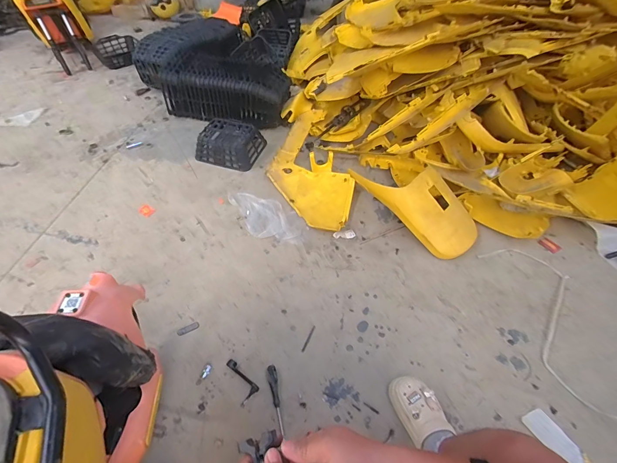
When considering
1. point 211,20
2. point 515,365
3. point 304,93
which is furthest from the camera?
point 211,20

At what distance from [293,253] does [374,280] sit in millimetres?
327

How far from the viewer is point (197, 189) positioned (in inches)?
57.98

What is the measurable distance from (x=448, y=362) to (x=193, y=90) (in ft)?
5.59

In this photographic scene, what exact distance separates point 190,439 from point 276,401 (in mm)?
246

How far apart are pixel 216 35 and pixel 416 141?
155.5cm

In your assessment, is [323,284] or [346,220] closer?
[323,284]

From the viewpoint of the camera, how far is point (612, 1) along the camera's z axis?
1309 millimetres

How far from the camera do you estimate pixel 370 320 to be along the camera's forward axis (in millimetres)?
1073

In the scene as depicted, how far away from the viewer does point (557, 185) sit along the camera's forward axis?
1435 millimetres

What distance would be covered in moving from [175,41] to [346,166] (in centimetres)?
134.7

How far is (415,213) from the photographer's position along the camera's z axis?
1.21m

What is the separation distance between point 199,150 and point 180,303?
32.14 inches

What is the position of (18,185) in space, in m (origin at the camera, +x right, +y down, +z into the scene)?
(-1.351, -0.214, 1.475)

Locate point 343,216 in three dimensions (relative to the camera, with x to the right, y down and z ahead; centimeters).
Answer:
(14.3, -6.2, 130.9)

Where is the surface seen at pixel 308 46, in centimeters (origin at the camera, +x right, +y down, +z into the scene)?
(0.1, -120.7, 207.1)

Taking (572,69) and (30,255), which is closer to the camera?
(30,255)

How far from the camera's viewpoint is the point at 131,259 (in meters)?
1.22

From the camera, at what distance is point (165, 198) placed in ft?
4.73

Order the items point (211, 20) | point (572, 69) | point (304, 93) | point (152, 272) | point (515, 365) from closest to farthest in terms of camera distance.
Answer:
1. point (515, 365)
2. point (152, 272)
3. point (572, 69)
4. point (304, 93)
5. point (211, 20)

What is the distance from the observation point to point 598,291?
1152 mm

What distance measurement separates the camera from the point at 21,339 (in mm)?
389

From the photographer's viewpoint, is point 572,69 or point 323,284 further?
point 572,69
